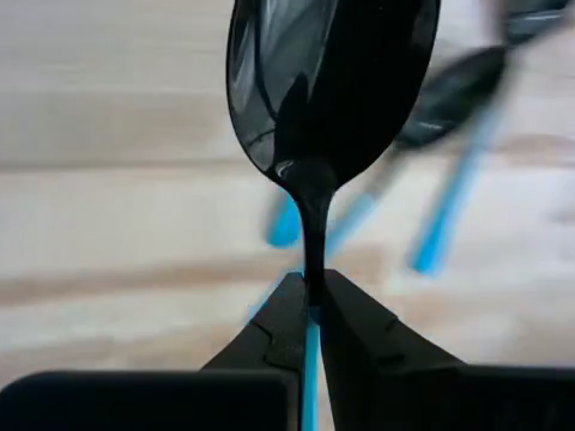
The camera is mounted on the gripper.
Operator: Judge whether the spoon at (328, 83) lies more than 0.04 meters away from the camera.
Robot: yes
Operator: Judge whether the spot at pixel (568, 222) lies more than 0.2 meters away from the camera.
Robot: yes
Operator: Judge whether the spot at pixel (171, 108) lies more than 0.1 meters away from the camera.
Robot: yes
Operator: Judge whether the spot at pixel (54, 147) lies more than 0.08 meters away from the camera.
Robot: yes
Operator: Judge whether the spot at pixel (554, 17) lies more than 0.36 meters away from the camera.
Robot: no
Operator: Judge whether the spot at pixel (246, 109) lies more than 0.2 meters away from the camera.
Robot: no
